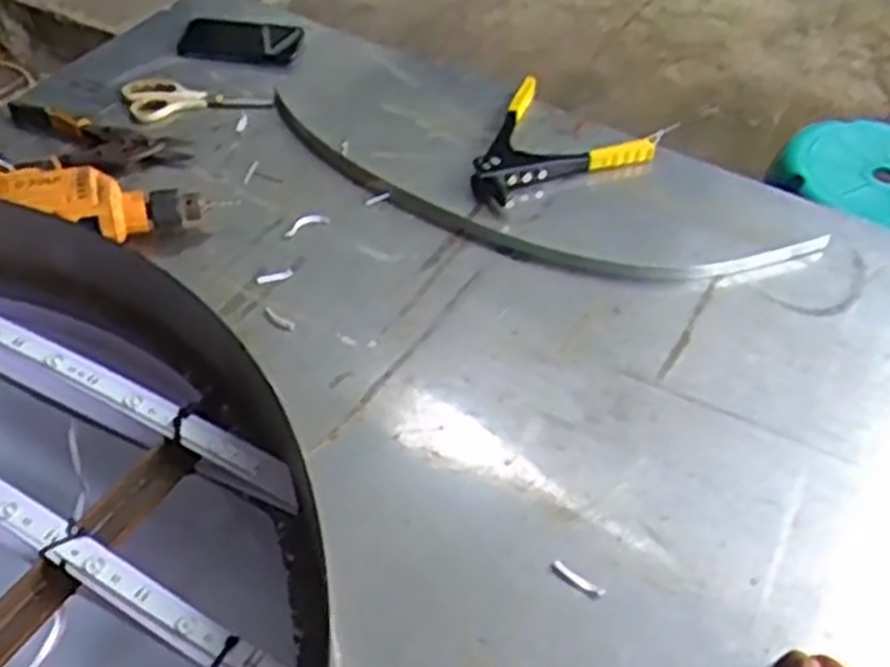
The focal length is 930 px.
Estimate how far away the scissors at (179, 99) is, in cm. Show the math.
Edges: (131, 116), (272, 98)
Actual size across the line of sight ≈ 18.2 cm
Apparent size = √((272 − 131)² + (116 − 98)²) = 142 px
Depth = focal length × actual size / apparent size = 930 × 18.2 / 142 = 119.2 cm
